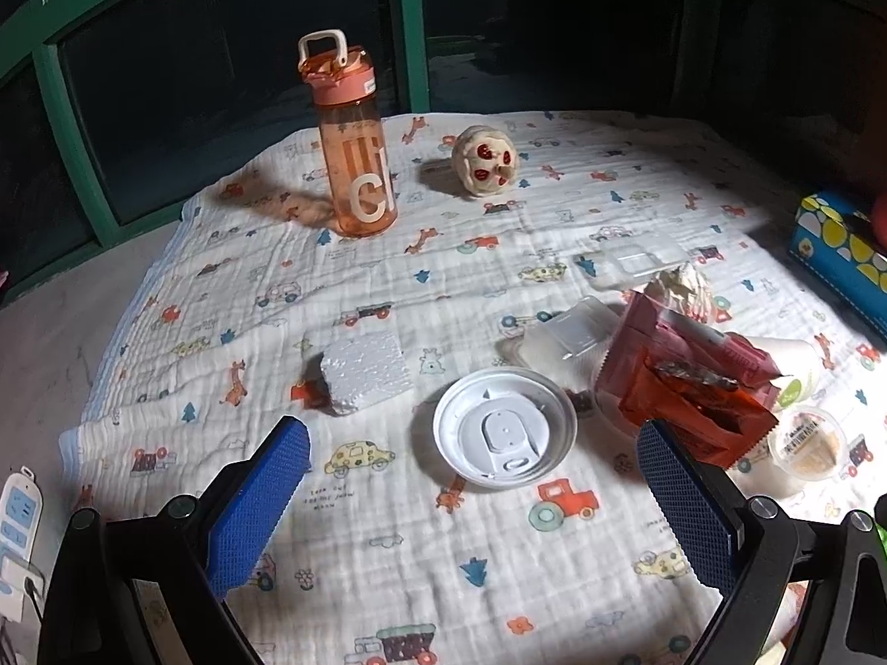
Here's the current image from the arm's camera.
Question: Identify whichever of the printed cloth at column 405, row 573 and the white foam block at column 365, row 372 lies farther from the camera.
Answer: The white foam block is the farther one.

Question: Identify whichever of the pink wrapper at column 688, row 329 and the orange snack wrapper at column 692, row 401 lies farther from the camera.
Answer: The pink wrapper is the farther one.

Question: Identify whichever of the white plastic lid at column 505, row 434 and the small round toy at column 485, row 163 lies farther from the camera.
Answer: The small round toy is the farther one.

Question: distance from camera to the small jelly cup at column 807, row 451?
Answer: 20.1 centimeters.

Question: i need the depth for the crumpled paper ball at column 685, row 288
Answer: 26.4 centimeters or so.

